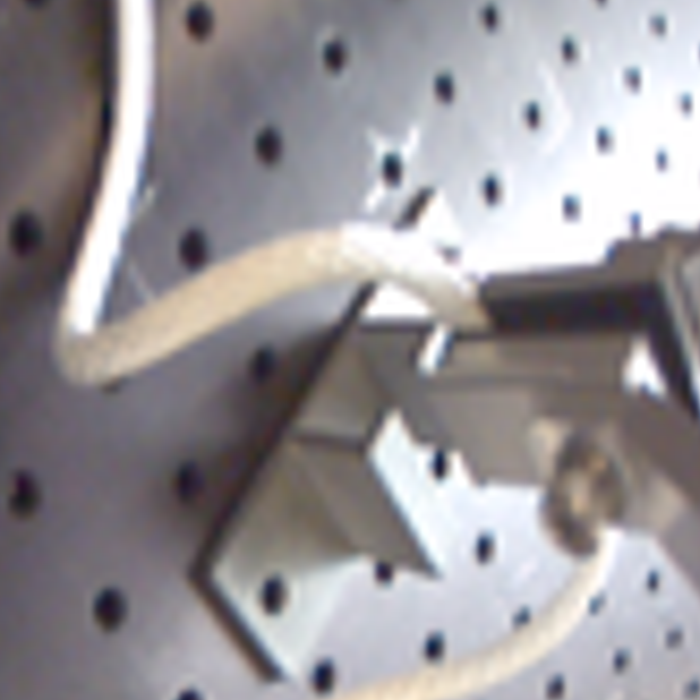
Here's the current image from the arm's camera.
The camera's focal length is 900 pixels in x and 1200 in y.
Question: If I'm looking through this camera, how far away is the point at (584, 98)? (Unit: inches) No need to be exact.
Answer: 10 in.

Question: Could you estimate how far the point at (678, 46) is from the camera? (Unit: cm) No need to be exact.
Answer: 29 cm.

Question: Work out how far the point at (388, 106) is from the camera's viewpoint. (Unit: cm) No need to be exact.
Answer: 21 cm.

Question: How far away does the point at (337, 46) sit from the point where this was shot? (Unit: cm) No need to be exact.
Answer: 20 cm.

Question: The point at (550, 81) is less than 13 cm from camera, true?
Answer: No.

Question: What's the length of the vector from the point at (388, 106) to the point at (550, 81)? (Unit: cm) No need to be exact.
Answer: 6 cm.

